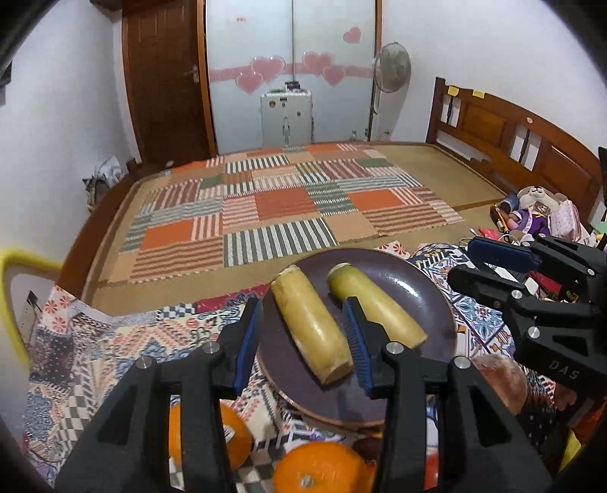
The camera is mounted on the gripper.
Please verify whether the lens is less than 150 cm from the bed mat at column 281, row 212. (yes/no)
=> Yes
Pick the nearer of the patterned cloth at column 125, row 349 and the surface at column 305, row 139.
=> The patterned cloth at column 125, row 349
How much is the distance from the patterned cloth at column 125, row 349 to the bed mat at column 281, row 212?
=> 57.8 cm
